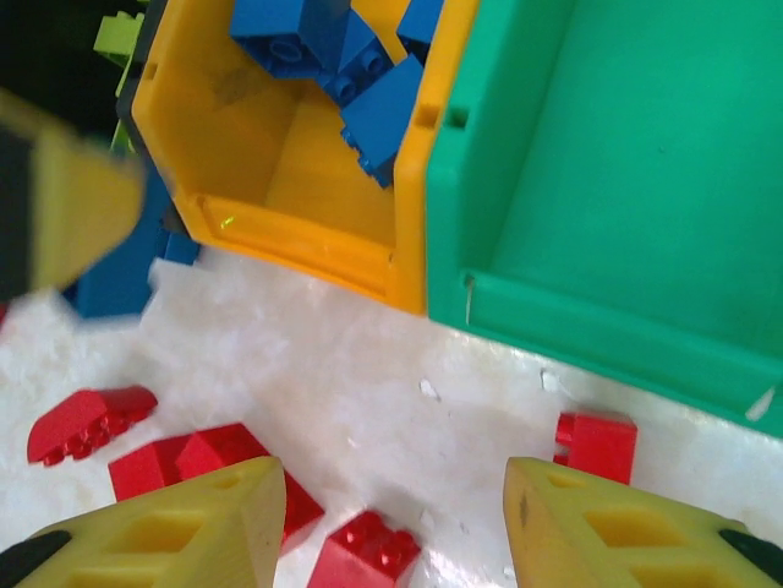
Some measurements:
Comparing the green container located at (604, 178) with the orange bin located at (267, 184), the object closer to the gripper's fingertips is the green container.
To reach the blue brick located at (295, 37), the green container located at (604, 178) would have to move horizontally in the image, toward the left.
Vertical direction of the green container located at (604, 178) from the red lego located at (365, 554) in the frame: up
